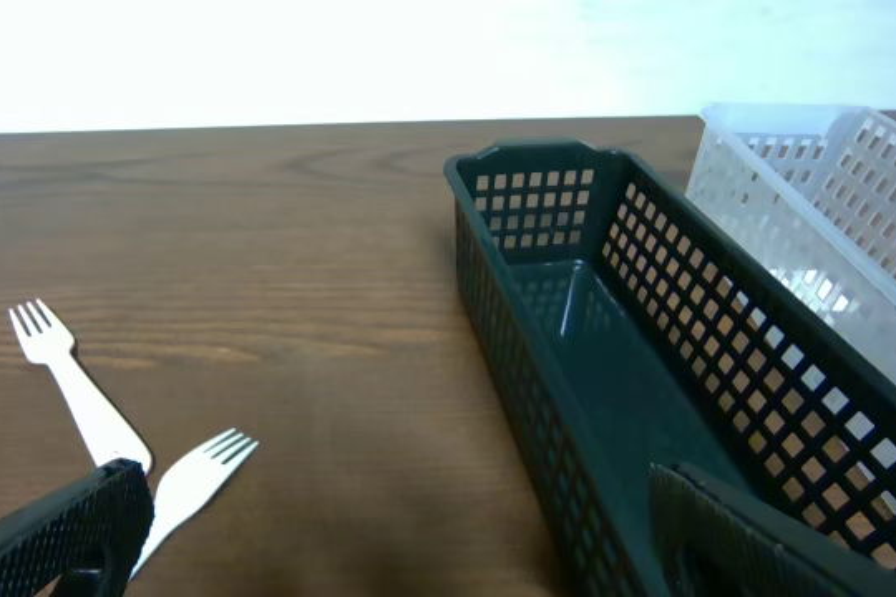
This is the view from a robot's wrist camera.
If you stood where the camera is, facing the same way, which way, right or left, would you turn your head to look straight at the dark basket at column 664, row 362?
Answer:
right
With x increasing rightward, is the step dx from the dark basket at column 664, row 362 to the image centre positive?
Answer:
no
